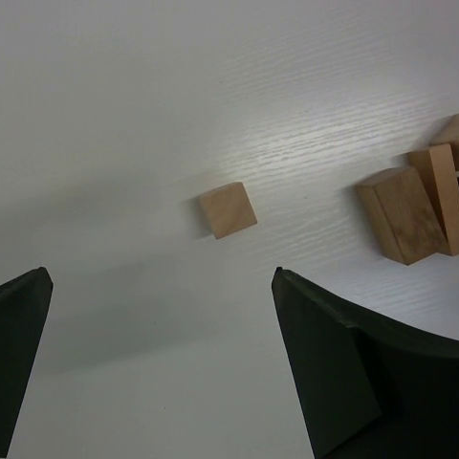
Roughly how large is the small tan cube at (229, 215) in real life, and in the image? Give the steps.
Actual size: about 3.1 cm
Endpoints: (219, 187), (236, 231)
Size in pixels = sqrt((236 - 219)^2 + (231 - 187)^2) = 47 px
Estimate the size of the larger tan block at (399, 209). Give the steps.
Actual size: about 6.4 cm
Endpoints: (383, 171), (420, 259)
Size in pixels = sqrt((420 - 383)^2 + (259 - 171)^2) = 95 px
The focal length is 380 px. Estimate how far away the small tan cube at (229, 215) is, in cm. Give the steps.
Distance = focal length * actual size / size in pixels = 380 * 3.1 / 47 = 25.1 cm
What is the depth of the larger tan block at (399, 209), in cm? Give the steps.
Distance = focal length * actual size / size in pixels = 380 * 6.4 / 95 = 25.6 cm
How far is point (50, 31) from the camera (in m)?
0.261
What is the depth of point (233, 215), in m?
0.245
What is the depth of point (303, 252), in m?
0.276
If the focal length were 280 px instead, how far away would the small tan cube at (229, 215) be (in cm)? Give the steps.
Distance = focal length * actual size / size in pixels = 280 * 3.1 / 47 = 18.5 cm
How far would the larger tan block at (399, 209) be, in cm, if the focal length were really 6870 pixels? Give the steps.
Distance = focal length * actual size / size in pixels = 6870 * 6.4 / 95 = 462.8 cm
